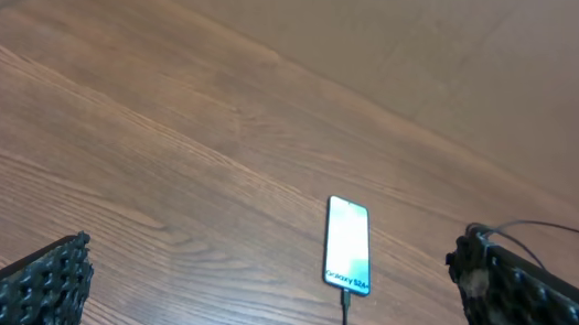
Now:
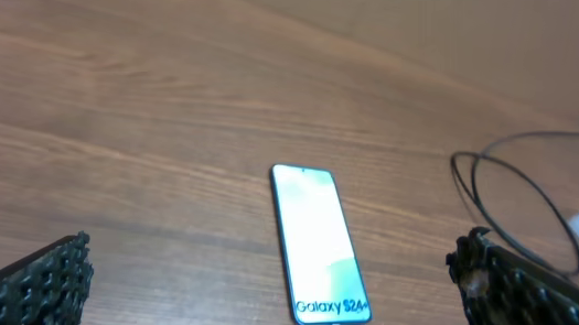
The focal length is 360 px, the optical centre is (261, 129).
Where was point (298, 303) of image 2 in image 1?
[327, 270]
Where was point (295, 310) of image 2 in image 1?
[325, 273]
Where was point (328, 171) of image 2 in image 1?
[365, 208]
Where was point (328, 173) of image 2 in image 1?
[365, 209]
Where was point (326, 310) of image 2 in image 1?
[343, 280]
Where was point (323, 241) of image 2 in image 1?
[351, 246]
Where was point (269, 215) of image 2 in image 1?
[322, 223]
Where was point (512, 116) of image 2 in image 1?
[547, 208]
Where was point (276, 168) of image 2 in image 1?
[332, 197]
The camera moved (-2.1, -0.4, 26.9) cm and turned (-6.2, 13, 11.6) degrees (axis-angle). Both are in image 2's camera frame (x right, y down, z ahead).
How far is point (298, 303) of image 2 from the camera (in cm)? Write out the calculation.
Match in image 1: (327, 270)
Lens distortion: small
Corrected for the turn = (327, 270) rotated by (6.2, -13, -11.6) degrees = (266, 217)
Parallax in y = 217 - 303 = -86 px
Pixels from centre = 217 - 129 = 88 px
Depth = (focal length * move down - pixels from centre * move ahead) / parallax = (360 * (-0.4) - 88 * 26.9) / (-86) = (-144 - 2367.2) / (-86) = -2511.2 / (-86) = 29.2 cm
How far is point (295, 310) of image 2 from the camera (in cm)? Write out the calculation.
Match in image 1: (325, 273)
Lens distortion: small
Corrected for the turn = (325, 273) rotated by (6.2, -13, -11.6) degrees = (265, 220)
Parallax in y = 220 - 310 = -90 px
Pixels from centre = 220 - 129 = 91 px
Depth = (focal length * move down - pixels from centre * move ahead) / parallax = (360 * (-0.4) - 91 * 26.9) / (-90) = (-144 - 2447.9) / (-90) = -2591.9 / (-90) = 28.8 cm
